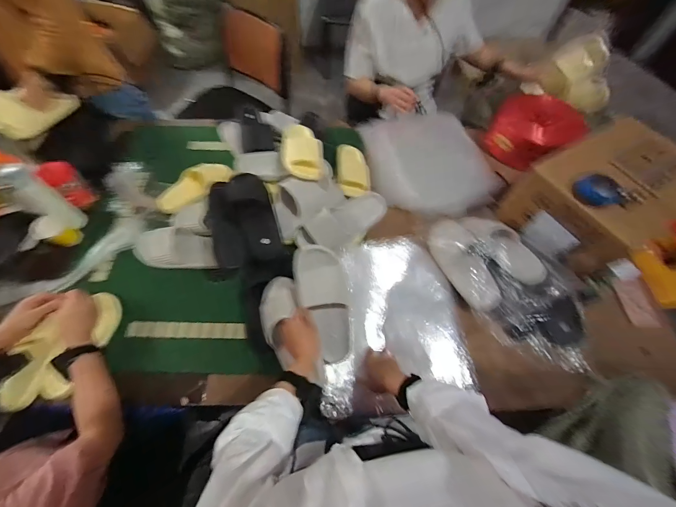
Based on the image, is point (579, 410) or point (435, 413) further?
point (579, 410)

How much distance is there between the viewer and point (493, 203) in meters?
0.89

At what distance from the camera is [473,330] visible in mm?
751

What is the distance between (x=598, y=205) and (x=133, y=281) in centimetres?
119.4

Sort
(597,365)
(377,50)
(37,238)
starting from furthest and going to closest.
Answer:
(377,50) > (597,365) > (37,238)

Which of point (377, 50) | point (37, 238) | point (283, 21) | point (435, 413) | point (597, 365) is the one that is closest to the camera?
point (435, 413)

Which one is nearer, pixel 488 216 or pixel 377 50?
pixel 488 216

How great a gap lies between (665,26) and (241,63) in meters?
2.20

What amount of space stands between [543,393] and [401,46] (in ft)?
3.89

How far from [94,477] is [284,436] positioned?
40.2cm

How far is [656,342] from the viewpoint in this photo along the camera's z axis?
0.76 m

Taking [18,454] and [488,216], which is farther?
[488,216]

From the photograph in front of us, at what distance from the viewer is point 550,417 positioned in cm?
69.0

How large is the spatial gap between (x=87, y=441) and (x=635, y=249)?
1423 mm

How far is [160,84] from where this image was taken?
1831 millimetres

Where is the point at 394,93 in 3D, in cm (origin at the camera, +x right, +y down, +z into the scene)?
(19.8, -56.3, 103.0)

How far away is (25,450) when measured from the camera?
0.63 m

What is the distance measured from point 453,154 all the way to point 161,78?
5.987 ft

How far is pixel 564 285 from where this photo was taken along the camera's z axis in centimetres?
73.1

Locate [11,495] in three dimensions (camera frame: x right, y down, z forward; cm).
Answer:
(-50.3, 37.2, 45.0)

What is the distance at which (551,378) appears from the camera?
2.305 feet

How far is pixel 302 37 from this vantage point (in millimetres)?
1989

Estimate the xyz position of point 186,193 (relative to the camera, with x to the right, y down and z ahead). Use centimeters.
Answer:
(-46.8, -18.5, 90.2)
